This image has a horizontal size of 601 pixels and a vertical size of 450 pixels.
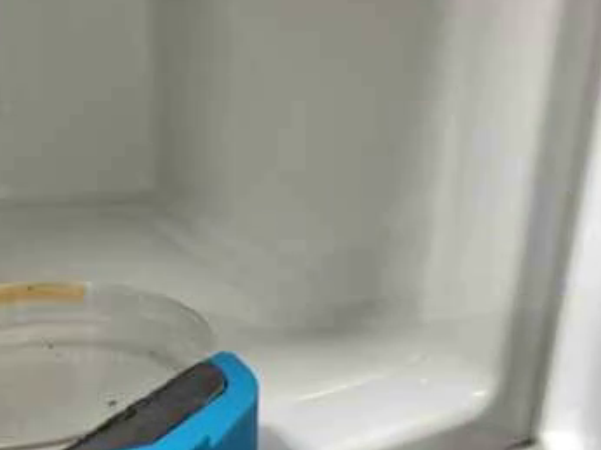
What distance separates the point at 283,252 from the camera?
0.319 m

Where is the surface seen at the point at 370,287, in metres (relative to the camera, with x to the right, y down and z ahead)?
(0.025, 0.022, 0.272)

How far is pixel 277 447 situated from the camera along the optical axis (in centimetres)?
20.3

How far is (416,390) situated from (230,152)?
0.519ft

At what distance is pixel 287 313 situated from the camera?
0.292 m

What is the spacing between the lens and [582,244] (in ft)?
0.603

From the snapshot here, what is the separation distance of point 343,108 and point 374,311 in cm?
7.2

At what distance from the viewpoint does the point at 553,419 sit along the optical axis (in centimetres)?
19.5

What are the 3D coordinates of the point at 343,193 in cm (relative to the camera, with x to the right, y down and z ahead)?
(1.5, -1.1, 28.1)

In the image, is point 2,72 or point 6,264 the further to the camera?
point 2,72

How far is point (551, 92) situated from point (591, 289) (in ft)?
0.172

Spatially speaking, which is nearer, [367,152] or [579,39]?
[579,39]

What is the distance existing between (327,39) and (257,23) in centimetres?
5.0

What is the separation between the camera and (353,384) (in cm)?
23.8

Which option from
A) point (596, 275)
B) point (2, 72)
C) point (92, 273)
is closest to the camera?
point (596, 275)

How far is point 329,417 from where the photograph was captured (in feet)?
0.718

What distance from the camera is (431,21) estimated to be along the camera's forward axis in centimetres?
23.5
